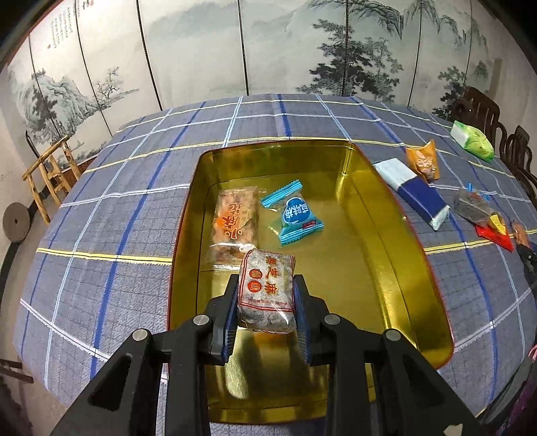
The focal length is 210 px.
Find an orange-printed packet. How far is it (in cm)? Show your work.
Position in the image: (234, 236)
Opposite edges: (212, 226), (257, 228)
Size in pixels = √((257 - 212)² + (228 - 226)²) = 45 px
True size ≈ 4.0 cm
Distance = focal length · true size / size in pixels = 210 · 4.0 / 45 = 18.7 cm
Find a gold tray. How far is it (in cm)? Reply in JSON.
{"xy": [366, 262], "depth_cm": 17.2}
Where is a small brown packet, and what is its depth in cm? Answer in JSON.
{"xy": [422, 158], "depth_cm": 21.5}
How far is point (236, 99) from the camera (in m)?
0.470
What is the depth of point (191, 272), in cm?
15.2
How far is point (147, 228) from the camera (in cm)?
21.2
